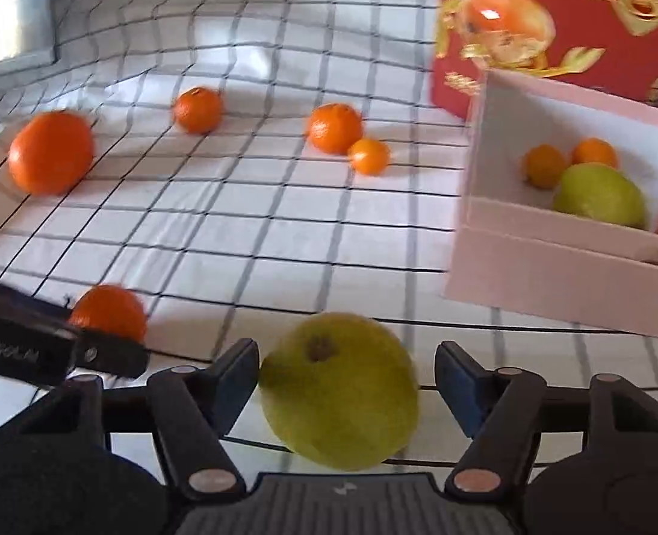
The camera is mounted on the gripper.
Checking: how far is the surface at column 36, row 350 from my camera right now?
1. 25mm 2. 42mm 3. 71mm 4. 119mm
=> 4.
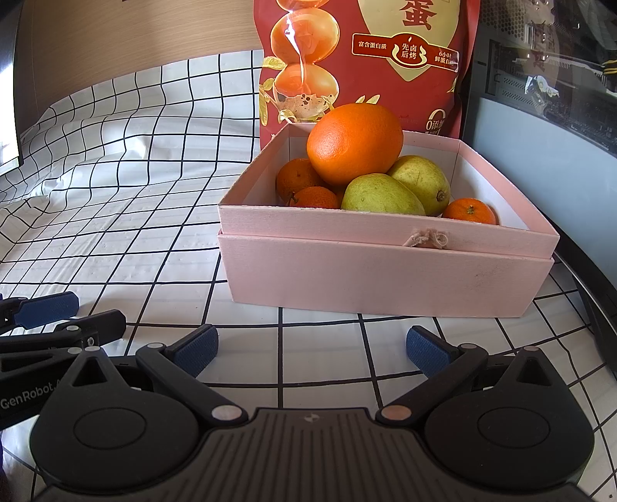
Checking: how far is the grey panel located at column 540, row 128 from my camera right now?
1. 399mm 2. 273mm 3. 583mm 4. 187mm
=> 4.
